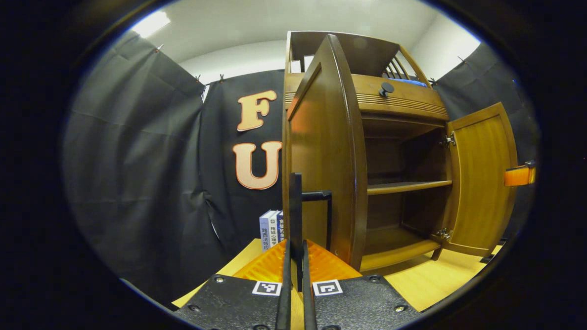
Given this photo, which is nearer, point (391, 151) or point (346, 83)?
point (346, 83)

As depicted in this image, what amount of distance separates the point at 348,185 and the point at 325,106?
0.348ft

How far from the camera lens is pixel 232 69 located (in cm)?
109.0

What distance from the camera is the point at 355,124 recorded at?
0.122m

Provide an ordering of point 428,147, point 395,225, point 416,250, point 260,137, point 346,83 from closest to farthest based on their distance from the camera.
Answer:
point 346,83 < point 416,250 < point 428,147 < point 395,225 < point 260,137

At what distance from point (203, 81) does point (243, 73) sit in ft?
1.376

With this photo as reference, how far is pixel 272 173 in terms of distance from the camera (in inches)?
35.81

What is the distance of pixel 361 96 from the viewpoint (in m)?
0.359

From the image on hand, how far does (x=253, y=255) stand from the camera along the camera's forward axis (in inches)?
22.73

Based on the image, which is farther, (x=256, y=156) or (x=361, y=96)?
(x=256, y=156)

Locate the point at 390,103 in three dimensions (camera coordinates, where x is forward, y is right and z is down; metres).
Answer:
(0.350, 0.269, -0.193)

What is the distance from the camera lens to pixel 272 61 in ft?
3.454

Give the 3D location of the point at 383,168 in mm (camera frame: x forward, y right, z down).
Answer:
(682, 440, 22)

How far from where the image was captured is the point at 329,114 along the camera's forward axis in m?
0.157

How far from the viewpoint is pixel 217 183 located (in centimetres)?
95.9

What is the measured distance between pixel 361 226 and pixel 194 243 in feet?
3.431

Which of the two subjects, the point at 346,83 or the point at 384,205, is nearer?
the point at 346,83

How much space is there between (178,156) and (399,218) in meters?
1.335

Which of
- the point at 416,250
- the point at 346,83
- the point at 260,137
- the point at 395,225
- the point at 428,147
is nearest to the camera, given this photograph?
the point at 346,83

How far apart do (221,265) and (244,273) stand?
113.0cm

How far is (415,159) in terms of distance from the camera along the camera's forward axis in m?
0.566

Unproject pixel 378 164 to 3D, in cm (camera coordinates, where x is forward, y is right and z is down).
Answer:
(68.6, 41.0, -0.1)

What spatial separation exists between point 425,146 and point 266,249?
800 mm
